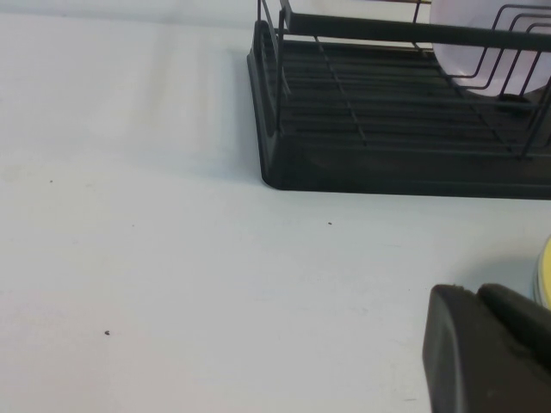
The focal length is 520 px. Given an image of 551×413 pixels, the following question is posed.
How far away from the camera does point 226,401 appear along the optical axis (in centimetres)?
24.2

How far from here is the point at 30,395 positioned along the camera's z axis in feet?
0.780

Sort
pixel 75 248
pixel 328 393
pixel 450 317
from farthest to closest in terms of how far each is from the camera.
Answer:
pixel 75 248, pixel 328 393, pixel 450 317

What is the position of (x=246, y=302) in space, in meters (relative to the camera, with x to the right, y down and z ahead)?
(-0.013, 0.050, 0.292)

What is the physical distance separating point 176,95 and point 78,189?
175 mm

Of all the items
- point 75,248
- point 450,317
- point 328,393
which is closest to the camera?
point 450,317

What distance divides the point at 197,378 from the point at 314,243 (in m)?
0.123

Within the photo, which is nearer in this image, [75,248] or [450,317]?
[450,317]

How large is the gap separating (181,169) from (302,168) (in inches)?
3.72

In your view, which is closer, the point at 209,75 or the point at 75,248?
the point at 75,248

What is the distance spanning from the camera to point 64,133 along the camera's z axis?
43.0 cm

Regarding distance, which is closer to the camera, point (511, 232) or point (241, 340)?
point (241, 340)

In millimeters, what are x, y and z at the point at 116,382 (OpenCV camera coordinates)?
(-72, 79, 246)

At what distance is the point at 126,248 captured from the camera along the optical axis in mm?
322

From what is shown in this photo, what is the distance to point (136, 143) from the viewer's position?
1.400 ft

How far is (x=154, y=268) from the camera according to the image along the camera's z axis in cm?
30.9

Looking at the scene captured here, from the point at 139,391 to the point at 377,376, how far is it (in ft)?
0.375

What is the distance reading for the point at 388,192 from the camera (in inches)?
15.32

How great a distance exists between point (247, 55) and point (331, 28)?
11.30 inches

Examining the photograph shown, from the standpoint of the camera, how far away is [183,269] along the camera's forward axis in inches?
12.21

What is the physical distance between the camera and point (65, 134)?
16.89 inches

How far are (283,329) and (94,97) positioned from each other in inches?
12.55

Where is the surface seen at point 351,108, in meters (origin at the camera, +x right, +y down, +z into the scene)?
(0.071, -0.091, 0.456)
